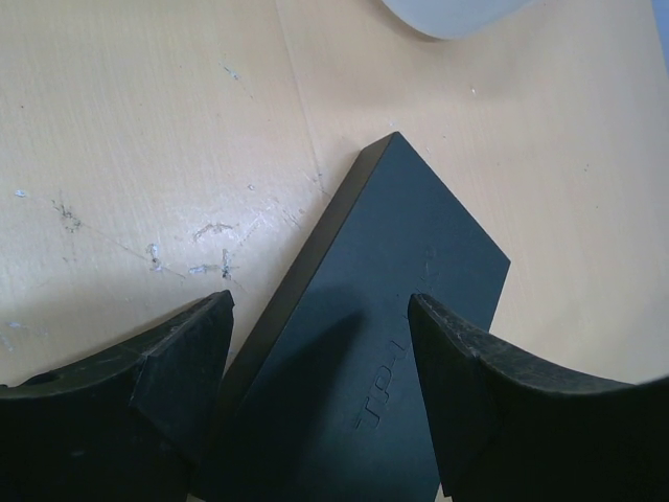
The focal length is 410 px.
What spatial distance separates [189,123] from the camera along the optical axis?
0.152 metres

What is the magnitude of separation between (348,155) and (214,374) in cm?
11.8

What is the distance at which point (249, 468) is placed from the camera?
0.410ft

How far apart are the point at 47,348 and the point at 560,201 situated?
13.02 inches

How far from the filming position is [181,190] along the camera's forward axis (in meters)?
0.147

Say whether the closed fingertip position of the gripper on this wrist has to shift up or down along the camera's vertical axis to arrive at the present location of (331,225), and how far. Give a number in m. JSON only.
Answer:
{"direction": "up", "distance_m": 0.029}

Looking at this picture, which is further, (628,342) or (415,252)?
(628,342)

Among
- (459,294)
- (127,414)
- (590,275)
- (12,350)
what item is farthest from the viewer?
(590,275)

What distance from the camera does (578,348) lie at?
0.302 metres

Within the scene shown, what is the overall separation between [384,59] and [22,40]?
0.158 metres

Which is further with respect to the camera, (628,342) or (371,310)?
(628,342)

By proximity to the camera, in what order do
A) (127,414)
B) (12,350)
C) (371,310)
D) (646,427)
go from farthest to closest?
(371,310) > (12,350) > (127,414) > (646,427)

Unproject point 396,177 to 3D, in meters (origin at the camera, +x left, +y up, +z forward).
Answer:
(-0.025, 0.034, 0.173)

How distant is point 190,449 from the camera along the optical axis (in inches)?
4.17

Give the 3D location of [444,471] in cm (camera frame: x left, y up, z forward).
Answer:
(-2.8, -5.5, 10.4)

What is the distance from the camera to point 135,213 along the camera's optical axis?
0.137 m

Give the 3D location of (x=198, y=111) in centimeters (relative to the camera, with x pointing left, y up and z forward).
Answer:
(5.3, 5.5, 15.4)

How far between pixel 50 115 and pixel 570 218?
0.335 meters

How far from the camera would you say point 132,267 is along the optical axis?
0.135 metres

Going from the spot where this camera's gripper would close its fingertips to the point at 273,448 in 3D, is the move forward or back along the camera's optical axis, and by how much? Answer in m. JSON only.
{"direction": "back", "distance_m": 0.019}

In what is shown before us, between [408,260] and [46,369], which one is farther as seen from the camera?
[408,260]

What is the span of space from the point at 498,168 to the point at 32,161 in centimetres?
24.8

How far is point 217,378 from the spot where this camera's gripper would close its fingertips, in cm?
4.4

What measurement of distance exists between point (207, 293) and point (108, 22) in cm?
10.0

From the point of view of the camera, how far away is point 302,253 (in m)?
0.169

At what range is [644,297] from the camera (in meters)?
0.391

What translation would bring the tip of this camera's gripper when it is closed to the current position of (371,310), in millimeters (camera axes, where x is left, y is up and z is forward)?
(-19, -5, 11)
